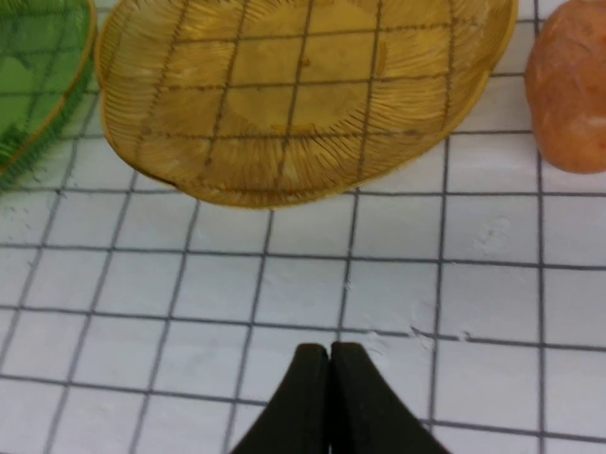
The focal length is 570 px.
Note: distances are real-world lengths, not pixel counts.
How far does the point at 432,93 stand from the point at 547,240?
0.366 feet

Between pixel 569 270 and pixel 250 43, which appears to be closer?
pixel 569 270

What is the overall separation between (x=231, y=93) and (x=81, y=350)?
18.5cm

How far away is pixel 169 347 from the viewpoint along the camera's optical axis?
0.312 meters

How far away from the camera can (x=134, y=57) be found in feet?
1.288

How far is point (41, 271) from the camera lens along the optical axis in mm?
354

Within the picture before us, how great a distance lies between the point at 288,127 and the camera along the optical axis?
1.174 ft

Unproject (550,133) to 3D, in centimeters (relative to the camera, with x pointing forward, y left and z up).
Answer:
(27.2, -11.7, 4.4)

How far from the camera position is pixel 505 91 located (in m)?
0.335

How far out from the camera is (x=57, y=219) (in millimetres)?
369

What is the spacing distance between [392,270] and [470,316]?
0.046 meters

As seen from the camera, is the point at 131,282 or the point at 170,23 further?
the point at 170,23

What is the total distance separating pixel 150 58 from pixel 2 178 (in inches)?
4.91

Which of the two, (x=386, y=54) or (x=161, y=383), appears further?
(x=386, y=54)

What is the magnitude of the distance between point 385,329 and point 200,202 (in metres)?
0.138

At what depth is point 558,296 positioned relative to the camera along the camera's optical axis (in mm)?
278

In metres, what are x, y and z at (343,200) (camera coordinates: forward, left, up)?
(0.328, -0.023, 0.015)

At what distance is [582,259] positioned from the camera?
283 mm

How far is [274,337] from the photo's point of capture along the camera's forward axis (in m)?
0.301

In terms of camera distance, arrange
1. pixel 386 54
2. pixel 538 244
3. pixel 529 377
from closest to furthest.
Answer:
pixel 529 377 < pixel 538 244 < pixel 386 54

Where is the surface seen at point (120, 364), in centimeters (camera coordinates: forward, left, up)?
(31.4, 10.0, -7.5)

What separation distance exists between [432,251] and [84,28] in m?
0.292

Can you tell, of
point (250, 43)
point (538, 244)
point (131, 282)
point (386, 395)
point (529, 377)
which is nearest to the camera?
point (386, 395)
